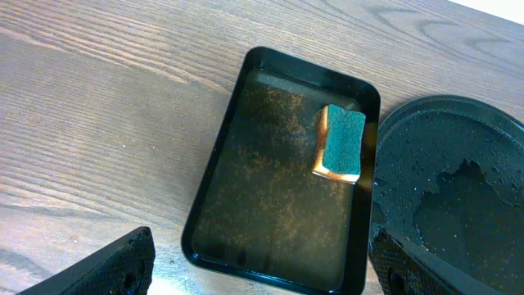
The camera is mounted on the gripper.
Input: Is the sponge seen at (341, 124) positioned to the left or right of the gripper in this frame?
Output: Right
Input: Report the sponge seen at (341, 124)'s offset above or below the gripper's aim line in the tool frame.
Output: Down 1.9 inches
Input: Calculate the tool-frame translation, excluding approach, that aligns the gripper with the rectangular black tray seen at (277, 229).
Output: Right 0.6 inches, down 5.6 inches
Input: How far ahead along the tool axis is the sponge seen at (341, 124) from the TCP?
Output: 9.6 inches
